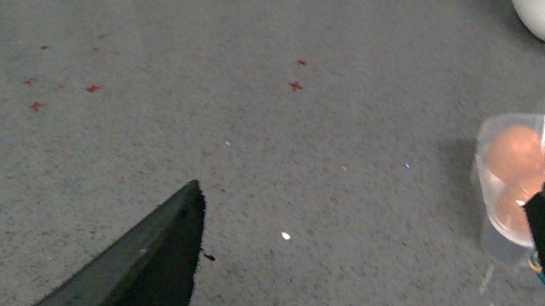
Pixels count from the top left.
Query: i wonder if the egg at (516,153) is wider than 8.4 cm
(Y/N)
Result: N
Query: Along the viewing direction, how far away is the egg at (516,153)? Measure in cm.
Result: 30.8 cm
